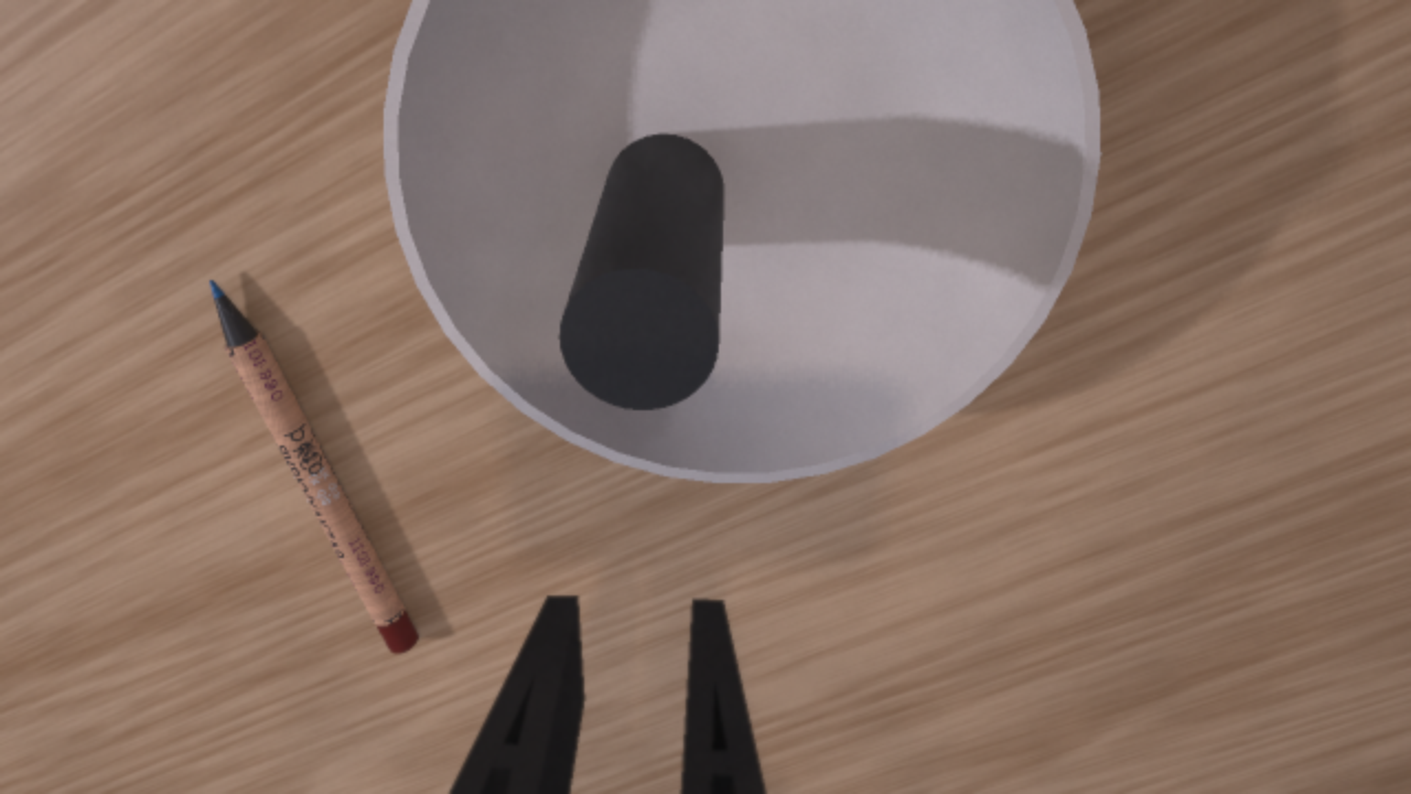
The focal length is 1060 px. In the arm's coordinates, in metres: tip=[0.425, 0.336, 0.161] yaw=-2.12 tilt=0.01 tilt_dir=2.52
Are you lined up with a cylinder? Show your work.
Cylinder: at (649, 279)
Where the gripper would land: (670, 359)
Offset right in the image ≈ -0.004 m
Offset up in the image ≈ 0.016 m
Image right, in the arm's axes = (cos(yaw), sin(yaw)) = (cos(-2.12), sin(-2.12)) = (-0.522, -0.853)
Image up, in the arm's axes = (-sin(yaw), cos(yaw)) = (0.853, -0.522)
Move = offset right × image right + offset up × image up = -0.004 × (-0.522, -0.853) + 0.016 × (0.853, -0.522) = (0.016, -0.005) m
New position = tip + move = (0.425, 0.336) + (0.016, -0.005) = (0.441, 0.331) m
Distance to move = √(0.016² + (-0.005)²) = 0.017 m
Lined up (within 0.02 m)? 0.017 < 0.02, so yes
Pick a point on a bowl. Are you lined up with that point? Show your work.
Bowl: at (836, 204)
Where the gripper would land: (670, 359)
Offset right in the image ≈ 0.035 m
Offset up in the image ≈ 0.002 m
Image right, in the arm's axes = (cos(yaw), sin(yaw)) = (cos(-2.12), sin(-2.12)) = (-0.522, -0.853)
Image up, in the arm's axes = (-sin(yaw), cos(yaw)) = (0.853, -0.522)
Move = offset right × image right + offset up × image up = 0.035 × (-0.522, -0.853) + 0.002 × (0.853, -0.522) = (-0.017, -0.031) m
New position = tip + move = (0.425, 0.336) + (-0.017, -0.031) = (0.408, 0.305) m
Distance to move = √((-0.017)² + (-0.031)²) = 0.035 m
Lined up (within 0.02 m)? 0.035 ≥ 0.02, so no
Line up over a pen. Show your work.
Pen: at (314, 473)
Where the gripper would land: (670, 359)
Offset right in the image ≈ -0.104 m
Offset up in the image ≈ -0.078 m
Image right, in the arm's axes = (cos(yaw), sin(yaw)) = (cos(-2.12), sin(-2.12)) = (-0.522, -0.853)
Image up, in the arm's axes = (-sin(yaw), cos(yaw)) = (0.853, -0.522)
Move = offset right × image right + offset up × image up = -0.104 × (-0.522, -0.853) + (-0.078) × (0.853, -0.522) = (-0.012, 0.129) m
New position = tip + move = (0.425, 0.336) + (-0.012, 0.129) = (0.413, 0.465) m
Distance to move = √((-0.012)² + 0.129²) = 0.130 m
Lined up already (within 0.02 m)? 0.130 ≥ 0.02, so no
